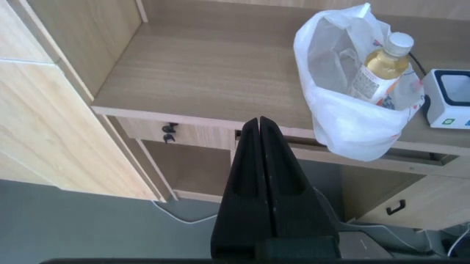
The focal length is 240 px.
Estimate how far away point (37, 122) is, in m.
0.632
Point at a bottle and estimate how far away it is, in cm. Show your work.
Pixel: (384, 67)
Edge pixels: (367, 56), (398, 78)
Apparent size = sqrt((398 - 367)**2 + (78 - 56)**2) = 38 px
Real size ~ 6.5 cm
Distance = focal length * real size / apparent size = 240 * 6.5 / 38 = 41.1 cm
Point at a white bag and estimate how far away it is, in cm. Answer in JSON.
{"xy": [358, 127], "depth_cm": 43.6}
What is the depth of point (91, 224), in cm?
109.4
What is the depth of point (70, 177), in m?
0.942
